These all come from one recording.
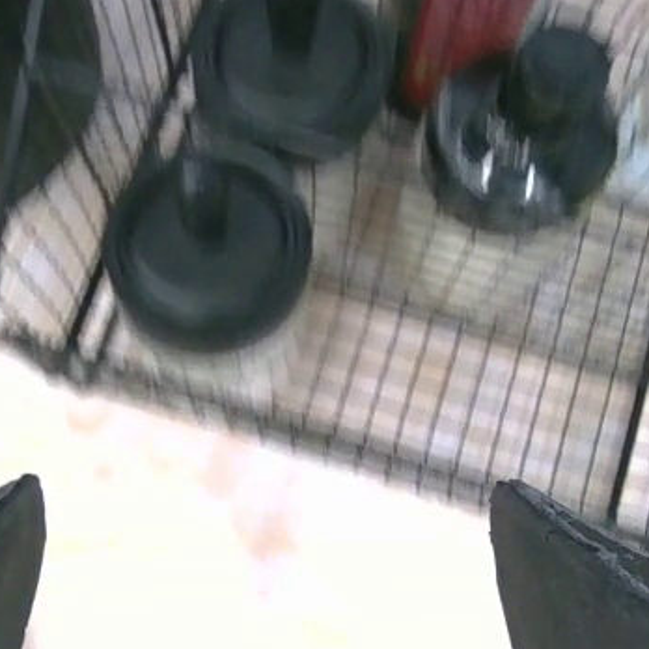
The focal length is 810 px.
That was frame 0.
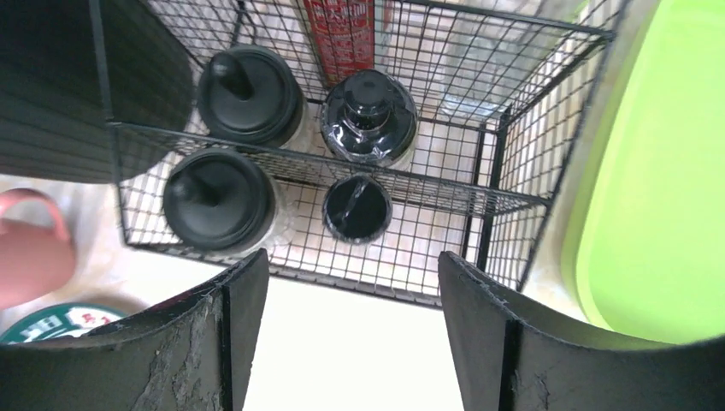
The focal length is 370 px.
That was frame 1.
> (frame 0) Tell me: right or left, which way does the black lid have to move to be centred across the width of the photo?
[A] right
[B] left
[A] right
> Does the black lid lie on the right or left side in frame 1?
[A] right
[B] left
[B] left
